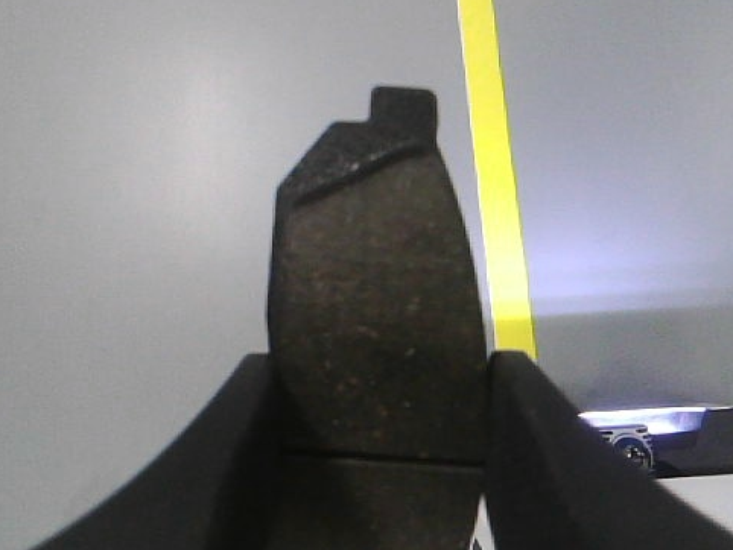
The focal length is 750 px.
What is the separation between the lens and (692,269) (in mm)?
1068

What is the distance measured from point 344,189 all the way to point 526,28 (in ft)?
3.612

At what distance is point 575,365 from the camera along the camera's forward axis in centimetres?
105.6

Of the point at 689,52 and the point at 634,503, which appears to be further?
the point at 689,52

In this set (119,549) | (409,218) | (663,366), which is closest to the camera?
(119,549)

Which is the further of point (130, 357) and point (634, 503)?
point (130, 357)

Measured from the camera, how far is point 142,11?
3.727 feet

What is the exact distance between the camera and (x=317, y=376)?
119 millimetres

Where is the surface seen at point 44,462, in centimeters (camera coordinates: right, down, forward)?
(-42.9, 24.9, 104.9)

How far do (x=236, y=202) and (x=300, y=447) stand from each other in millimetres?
996

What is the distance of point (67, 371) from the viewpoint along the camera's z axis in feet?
3.490

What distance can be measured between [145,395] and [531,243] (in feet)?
1.903

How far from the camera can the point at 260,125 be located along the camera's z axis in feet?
3.628

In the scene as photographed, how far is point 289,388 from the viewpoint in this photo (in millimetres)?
119

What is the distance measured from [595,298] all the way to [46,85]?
2.836 ft

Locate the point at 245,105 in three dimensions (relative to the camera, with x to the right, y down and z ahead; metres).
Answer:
(-0.180, -0.253, 1.111)

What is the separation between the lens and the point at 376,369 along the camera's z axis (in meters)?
0.119

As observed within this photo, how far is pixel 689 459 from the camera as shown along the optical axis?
0.765 metres

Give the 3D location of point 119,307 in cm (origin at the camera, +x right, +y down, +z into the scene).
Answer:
(-34.5, 4.4, 107.4)

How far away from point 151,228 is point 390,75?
417mm

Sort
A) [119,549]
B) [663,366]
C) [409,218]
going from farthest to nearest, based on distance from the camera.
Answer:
[663,366]
[409,218]
[119,549]

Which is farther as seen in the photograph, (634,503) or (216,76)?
(216,76)

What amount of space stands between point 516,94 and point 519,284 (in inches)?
11.37
